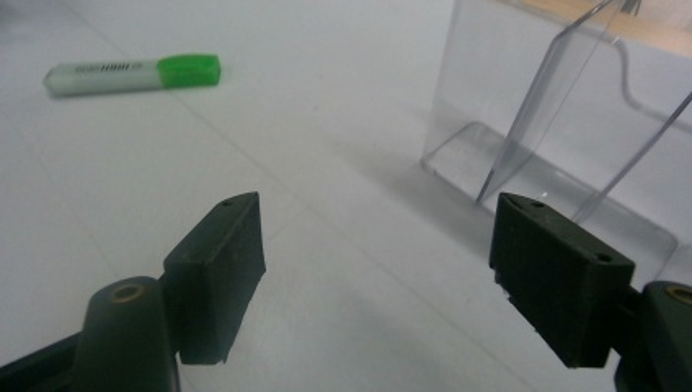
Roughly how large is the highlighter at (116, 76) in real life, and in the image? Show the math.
Real size ≈ 12.4 cm
Edge pixels: (43, 82), (220, 68)
Size in the image = √((220 - 43)² + (82 - 68)²) = 178 px
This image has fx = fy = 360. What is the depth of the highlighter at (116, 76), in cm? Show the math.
Depth = focal length × real size / size in the image = 360 × 12.4 / 178 = 25.1 cm
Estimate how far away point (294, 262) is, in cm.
17.7
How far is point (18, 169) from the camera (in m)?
0.217
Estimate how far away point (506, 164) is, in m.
0.205
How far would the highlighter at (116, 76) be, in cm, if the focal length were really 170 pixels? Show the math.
Depth = focal length × real size / size in the image = 170 × 12.4 / 178 = 11.8 cm
